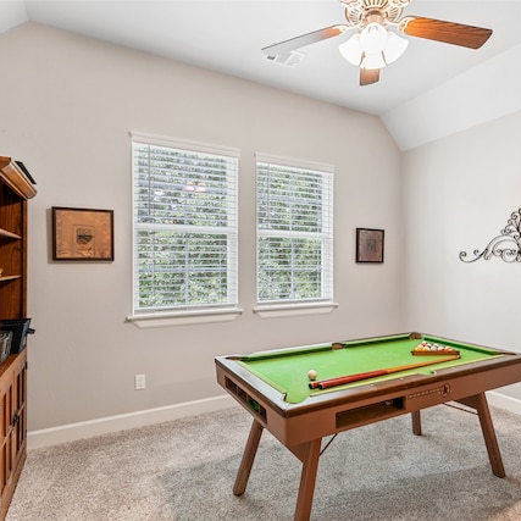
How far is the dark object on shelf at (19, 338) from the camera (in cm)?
212.3
